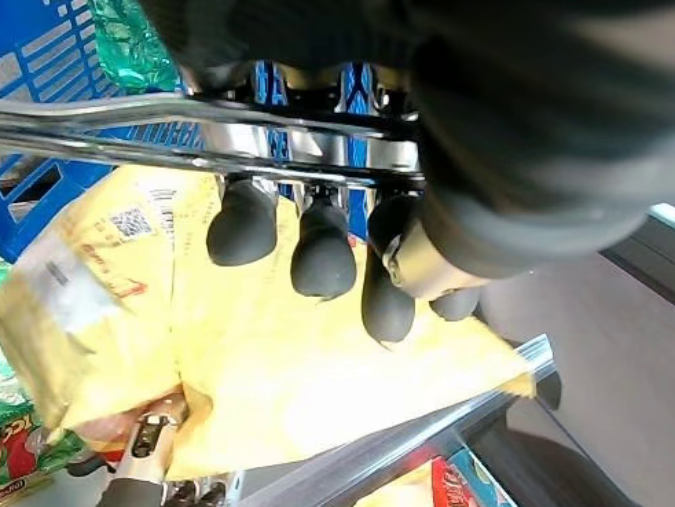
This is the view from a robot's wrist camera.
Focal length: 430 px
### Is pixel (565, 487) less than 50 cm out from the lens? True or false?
false

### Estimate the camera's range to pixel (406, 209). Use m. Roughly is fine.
0.11 m

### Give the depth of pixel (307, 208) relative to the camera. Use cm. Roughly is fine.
13 cm

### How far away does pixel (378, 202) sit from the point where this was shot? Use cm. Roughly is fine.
12 cm

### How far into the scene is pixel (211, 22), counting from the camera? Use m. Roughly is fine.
0.08 m

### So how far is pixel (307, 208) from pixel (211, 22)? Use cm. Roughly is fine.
6 cm

